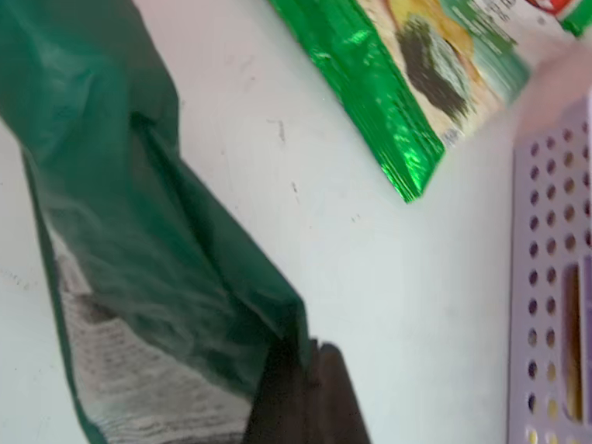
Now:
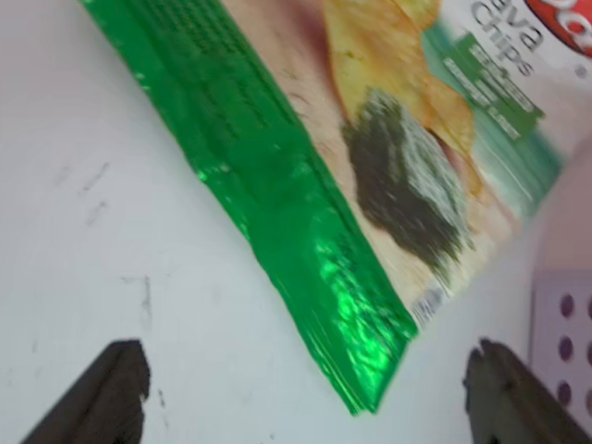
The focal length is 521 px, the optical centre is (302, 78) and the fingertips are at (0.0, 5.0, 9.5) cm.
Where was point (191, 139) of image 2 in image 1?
[307, 37]
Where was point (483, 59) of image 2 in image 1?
[476, 9]
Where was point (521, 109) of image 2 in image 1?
[502, 38]
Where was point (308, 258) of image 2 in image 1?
[380, 102]
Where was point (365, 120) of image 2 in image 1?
[407, 30]
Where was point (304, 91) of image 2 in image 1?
[374, 8]
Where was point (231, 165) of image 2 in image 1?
[331, 53]
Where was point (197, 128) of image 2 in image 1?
[311, 31]
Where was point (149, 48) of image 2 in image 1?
out of view
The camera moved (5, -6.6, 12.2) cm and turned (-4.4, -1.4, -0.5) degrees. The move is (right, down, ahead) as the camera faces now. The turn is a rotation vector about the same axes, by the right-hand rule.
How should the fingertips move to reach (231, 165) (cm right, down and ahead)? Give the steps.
In image 1: (331, 53)
Lens distortion: small
With the camera's turn undone = (331, 53) rotated by (4.4, 1.4, 0.5) degrees = (344, 13)
Shift in y = 13 - 165 = -152 px
Pixels from centre = 13 - 78 = -65 px
Depth = (focal length * move down - pixels from centre * move ahead) / shift = (521 * (-6.6) - (-65) * 12.2) / (-152) = (-3438.6 - (-793)) / (-152) = -2645.6 / (-152) = 17.4 cm
Right of the camera ≈ -2.4 cm
Down from the camera ≈ 2.7 cm
Offset = (right, down, depth) - fingertips = (-2.4, 2.7, 17.4) - (0.0, 5.0, 9.5) = (-2.4, -2.3, 7.9) cm
Between the fingers? no
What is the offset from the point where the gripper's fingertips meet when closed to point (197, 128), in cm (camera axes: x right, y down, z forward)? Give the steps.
In image 1: (311, 31)
Lens distortion: small
With the camera's turn undone = (311, 31) rotated by (4.4, 1.4, 0.5) degrees = (324, -10)
Shift in y = -10 - 128 = -138 px
Pixels from centre = -10 - 78 = -88 px
Depth = (focal length * move down - pixels from centre * move ahead) / shift = (521 * (-6.6) - (-88) * 12.2) / (-138) = (-3438.6 - (-1073.6)) / (-138) = -2365 / (-138) = 17.1 cm
Right of the camera = (x - centre x) * depth / focal length = (197 - 302) * 17.1 / 521 = -3.4 cm
Down from the camera = (y - centre y) * depth / focal length = (128 - 78) * 17.1 / 521 = 1.6 cm
Offset = (right, down, depth) - fingertips = (-3.4, 1.6, 17.1) - (0.0, 5.0, 9.5) = (-3.4, -3.4, 7.6) cm
Between the fingers? no
